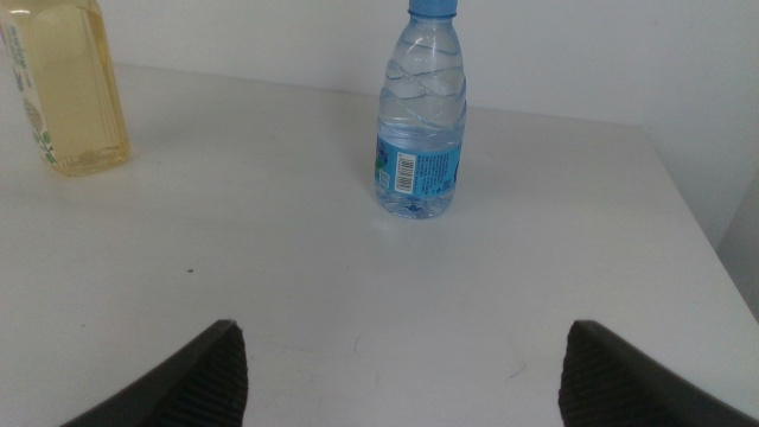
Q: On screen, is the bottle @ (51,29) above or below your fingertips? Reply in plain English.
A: The bottle @ (51,29) appears above the fingertips in the image.
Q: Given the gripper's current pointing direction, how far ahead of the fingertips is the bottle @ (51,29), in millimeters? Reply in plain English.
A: Counting only the direction the gripper points, the bottle @ (51,29) is ahead of the jaw tips by 295 millimetres.
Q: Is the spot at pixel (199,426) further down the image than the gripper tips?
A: Yes.
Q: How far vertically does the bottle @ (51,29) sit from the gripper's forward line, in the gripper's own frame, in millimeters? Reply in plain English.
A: The vertical component of the bottle @ (51,29)'s offset from the gripper axis, in the wrist image, is 62 millimetres up.
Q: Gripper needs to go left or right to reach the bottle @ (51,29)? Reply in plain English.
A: From the hand's current position, the bottle @ (51,29) is to the left.
